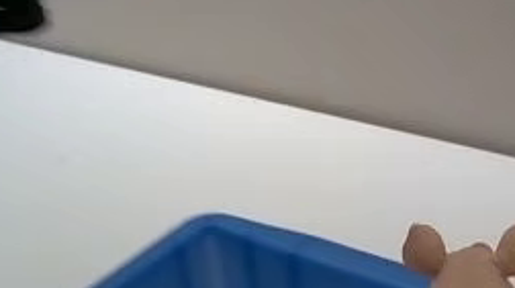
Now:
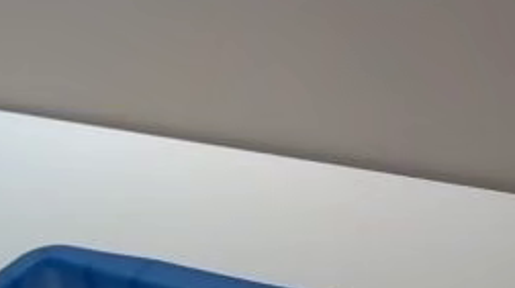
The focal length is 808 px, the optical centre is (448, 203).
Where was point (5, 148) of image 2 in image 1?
[164, 113]
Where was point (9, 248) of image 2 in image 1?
[169, 210]
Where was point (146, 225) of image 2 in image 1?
[293, 198]
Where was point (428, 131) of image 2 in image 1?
out of view
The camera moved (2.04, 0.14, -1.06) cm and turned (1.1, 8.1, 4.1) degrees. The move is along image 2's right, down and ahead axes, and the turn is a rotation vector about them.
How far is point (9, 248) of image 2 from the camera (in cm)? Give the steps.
Same point in image 1: (169, 210)
Lens distortion: small
Without the rotation = (169, 210) rotated by (-1.1, -8.1, -4.1) degrees = (35, 252)
Disparity in x = 35 - 9 = 26 px
Pixels from centre = 35 - 448 = -413 px
Depth = (focal length * move right - pixels from centre * move ahead) / disparity = (808 * 2.04 - (-413) * (-1.06)) / 26 = (1648.32 - 437.78) / 26 = 1210.54 / 26 = 46.6 cm
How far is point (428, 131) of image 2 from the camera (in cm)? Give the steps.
Same point in image 1: out of view, so can't triangulate
Depth: about 52.8 cm
